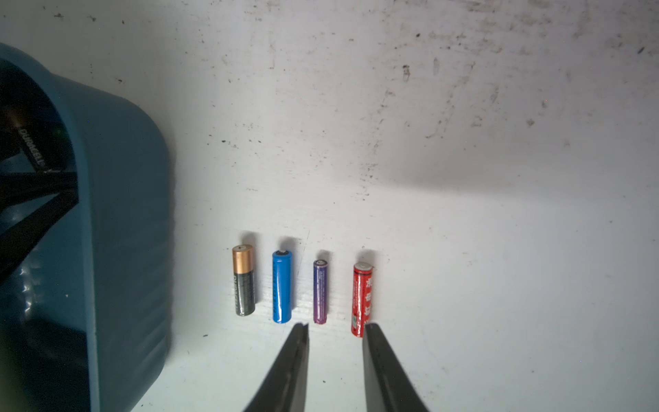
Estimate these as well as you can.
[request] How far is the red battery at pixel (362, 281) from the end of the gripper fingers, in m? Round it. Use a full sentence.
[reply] From the fingertips, the distance to the red battery at pixel (362, 281) comes to 0.06 m.
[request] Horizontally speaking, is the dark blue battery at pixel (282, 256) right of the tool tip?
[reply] No.
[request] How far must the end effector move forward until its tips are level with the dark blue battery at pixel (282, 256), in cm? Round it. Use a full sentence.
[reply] Projected onto the approach axis, the distance from the fingertips to the dark blue battery at pixel (282, 256) comes to 7 cm.
